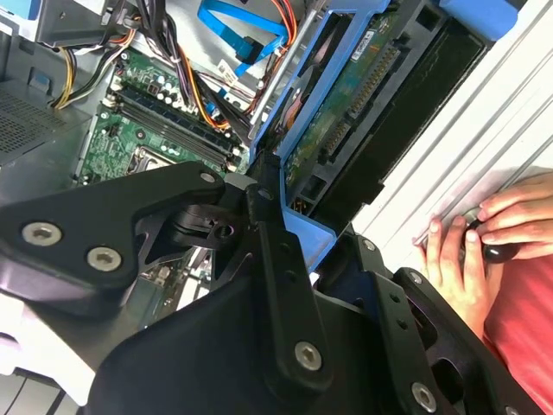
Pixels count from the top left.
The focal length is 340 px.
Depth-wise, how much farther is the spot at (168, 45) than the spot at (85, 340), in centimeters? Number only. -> 23.6
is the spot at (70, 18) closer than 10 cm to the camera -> no
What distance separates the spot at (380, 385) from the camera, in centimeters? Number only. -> 7.4
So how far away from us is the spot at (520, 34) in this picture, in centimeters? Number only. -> 36.0
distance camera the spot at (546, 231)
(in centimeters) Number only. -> 39.3
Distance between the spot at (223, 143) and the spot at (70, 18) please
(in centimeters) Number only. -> 18.6
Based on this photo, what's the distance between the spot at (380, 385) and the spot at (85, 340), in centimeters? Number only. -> 6.1
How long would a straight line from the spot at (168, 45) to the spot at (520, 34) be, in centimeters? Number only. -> 36.2
